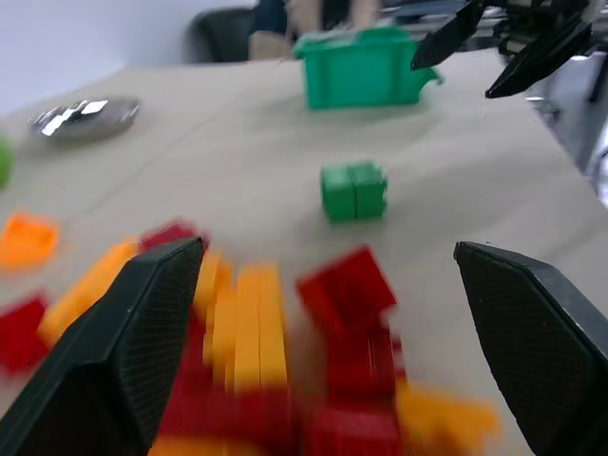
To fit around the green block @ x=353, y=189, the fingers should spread 4.5 centimetres.
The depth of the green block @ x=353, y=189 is 26.7 centimetres.
